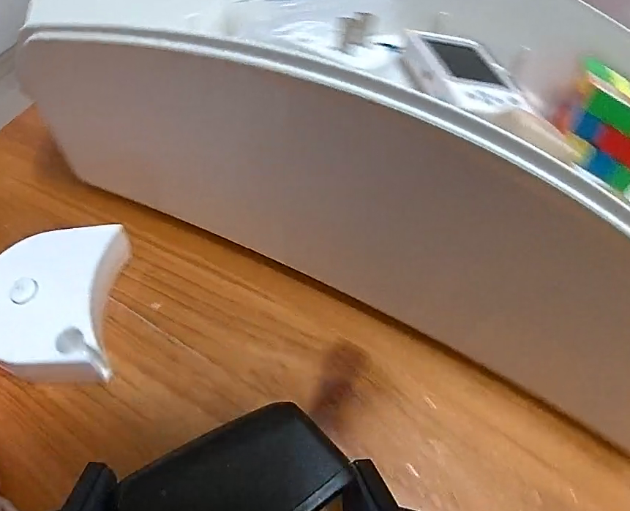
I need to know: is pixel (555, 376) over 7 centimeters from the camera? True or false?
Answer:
True.
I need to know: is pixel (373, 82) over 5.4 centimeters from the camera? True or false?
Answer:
True.
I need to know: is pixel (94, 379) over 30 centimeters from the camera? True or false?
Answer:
False.
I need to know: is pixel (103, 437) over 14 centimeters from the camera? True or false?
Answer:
False.
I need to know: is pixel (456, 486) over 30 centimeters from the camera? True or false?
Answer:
False.
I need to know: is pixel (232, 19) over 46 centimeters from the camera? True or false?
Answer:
False.
